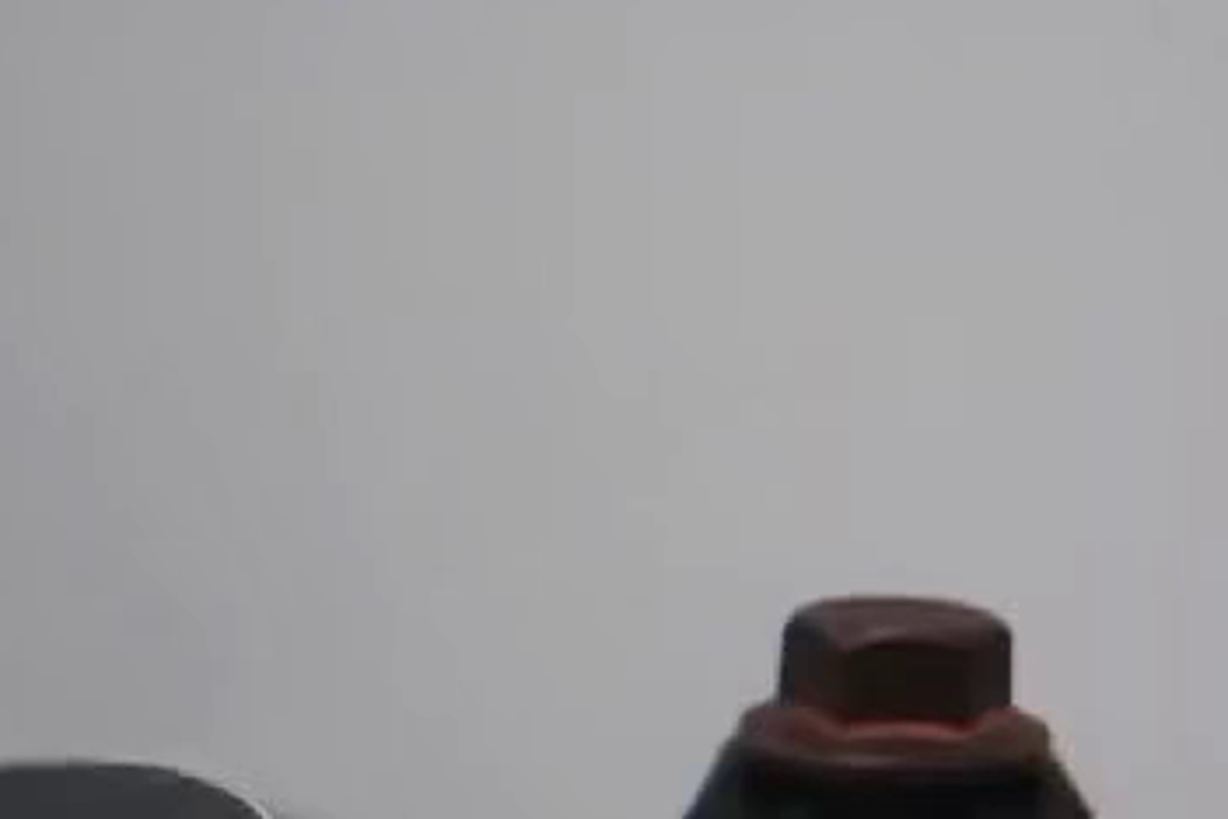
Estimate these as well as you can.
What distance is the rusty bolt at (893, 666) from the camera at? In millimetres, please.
I'd estimate 104 mm.
